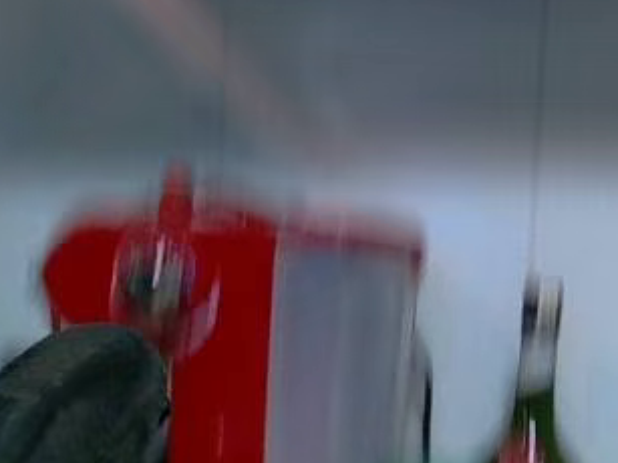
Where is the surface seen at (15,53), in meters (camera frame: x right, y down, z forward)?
(-0.294, -0.177, 0.851)

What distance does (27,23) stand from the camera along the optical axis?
0.85m

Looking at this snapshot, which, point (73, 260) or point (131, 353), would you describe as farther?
point (73, 260)

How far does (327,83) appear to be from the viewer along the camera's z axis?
0.77 m

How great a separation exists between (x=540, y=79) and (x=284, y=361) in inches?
14.56

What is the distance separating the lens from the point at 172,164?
31.30 inches

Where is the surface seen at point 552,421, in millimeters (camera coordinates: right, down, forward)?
(182, 142, 591)

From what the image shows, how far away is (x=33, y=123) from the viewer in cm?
83.7

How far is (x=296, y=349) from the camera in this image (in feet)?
1.67

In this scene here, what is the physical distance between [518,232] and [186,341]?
31.4 cm

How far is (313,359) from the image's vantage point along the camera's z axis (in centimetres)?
51.0

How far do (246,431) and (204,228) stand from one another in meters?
0.13

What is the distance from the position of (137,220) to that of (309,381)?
15.4cm

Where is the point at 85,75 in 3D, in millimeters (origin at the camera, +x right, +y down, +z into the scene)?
(-219, -152, 830)

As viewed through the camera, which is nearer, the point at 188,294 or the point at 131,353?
the point at 131,353

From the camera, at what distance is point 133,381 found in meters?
0.09

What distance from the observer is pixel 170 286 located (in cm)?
52.1

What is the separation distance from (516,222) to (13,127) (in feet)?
1.66

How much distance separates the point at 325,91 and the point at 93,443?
27.95 inches

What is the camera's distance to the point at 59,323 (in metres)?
0.55
